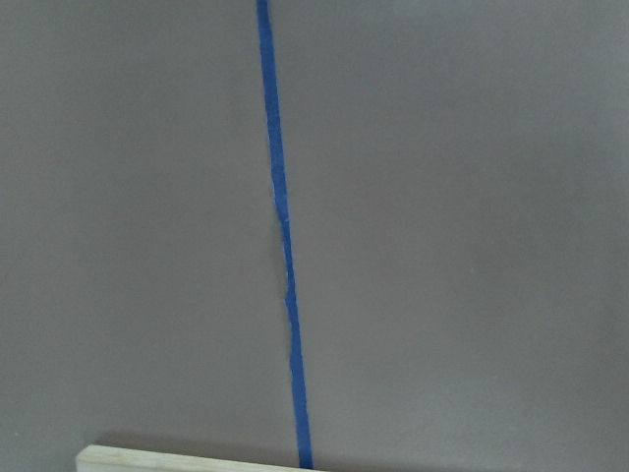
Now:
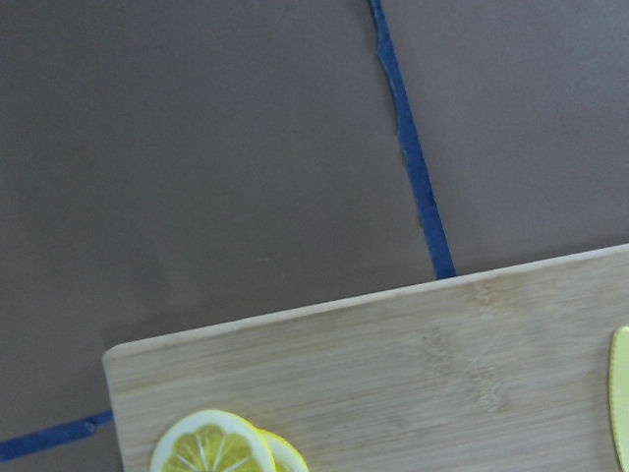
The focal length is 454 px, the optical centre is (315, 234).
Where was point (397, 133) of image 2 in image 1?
[292, 351]
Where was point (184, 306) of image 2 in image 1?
[134, 428]
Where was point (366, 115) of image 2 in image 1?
[272, 333]
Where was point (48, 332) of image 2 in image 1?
[54, 420]
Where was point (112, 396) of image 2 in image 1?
out of view
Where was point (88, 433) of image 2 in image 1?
out of view
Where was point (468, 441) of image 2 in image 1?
out of view
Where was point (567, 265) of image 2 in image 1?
out of view
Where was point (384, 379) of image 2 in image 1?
out of view
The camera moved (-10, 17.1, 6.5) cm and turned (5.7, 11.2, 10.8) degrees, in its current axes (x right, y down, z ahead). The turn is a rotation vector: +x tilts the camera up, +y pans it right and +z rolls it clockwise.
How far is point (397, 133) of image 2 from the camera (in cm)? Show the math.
In image 1: (292, 351)
Lens distortion: small
Without the rotation = (292, 351) rotated by (-5.7, -11.2, -10.8) degrees = (228, 415)
Shift in y = 415 - 133 = 282 px
Pixels from centre = 415 - 234 = 181 px
Depth = (focal length * move down - pixels from centre * move ahead) / shift = (454 * 17.1 - 181 * 6.5) / 282 = (7763.4 - 1176.5) / 282 = 6586.9 / 282 = 23.4 cm
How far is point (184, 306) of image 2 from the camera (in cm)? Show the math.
In image 1: (134, 428)
Lens distortion: small
Without the rotation = (134, 428) rotated by (-5.7, -11.2, -10.8) degrees = (60, 552)
Shift in y = 552 - 306 = 246 px
Pixels from centre = 552 - 234 = 318 px
Depth = (focal length * move down - pixels from centre * move ahead) / shift = (454 * 17.1 - 318 * 6.5) / 246 = (7763.4 - 2067) / 246 = 5696.4 / 246 = 23.2 cm
